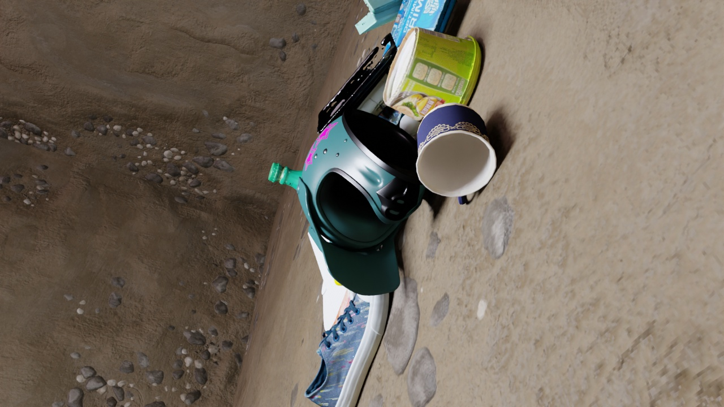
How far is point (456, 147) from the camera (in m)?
0.565
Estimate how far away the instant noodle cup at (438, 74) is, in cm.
75.4
